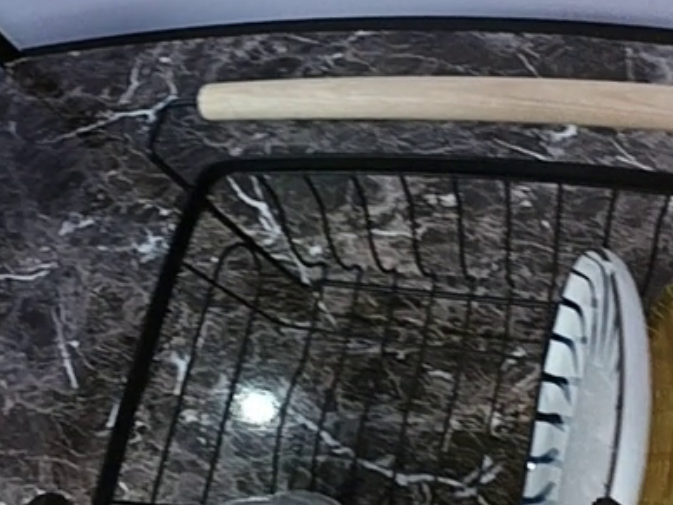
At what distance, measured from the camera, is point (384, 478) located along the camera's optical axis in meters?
0.374

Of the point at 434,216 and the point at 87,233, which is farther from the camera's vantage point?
the point at 87,233

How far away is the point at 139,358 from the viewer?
0.289 metres

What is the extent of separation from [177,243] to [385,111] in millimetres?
135

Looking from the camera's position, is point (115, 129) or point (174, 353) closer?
point (174, 353)

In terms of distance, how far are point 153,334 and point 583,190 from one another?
309 mm

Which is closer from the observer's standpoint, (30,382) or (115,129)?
(30,382)

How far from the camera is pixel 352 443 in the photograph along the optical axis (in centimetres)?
39.0

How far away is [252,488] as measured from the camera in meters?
0.397

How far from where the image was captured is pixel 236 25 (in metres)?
0.610

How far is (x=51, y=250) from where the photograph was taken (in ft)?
1.808

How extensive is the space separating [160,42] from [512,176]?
0.494m

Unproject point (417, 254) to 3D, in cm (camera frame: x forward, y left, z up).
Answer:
(42.8, -5.8, -0.1)

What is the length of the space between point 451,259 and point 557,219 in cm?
8.2

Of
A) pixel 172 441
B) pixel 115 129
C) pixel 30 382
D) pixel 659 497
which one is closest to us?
pixel 659 497

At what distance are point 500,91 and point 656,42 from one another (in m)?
0.313

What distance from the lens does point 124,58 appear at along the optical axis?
63.4cm

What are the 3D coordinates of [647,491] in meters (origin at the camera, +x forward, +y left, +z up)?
(0.281, -0.173, -0.133)

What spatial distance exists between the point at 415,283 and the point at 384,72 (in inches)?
7.82

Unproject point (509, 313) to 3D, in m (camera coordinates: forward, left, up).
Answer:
(0.391, -0.117, -0.041)

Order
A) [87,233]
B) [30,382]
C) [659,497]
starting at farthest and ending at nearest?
1. [87,233]
2. [30,382]
3. [659,497]

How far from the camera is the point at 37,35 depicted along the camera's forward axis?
72.2cm

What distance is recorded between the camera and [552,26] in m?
0.471
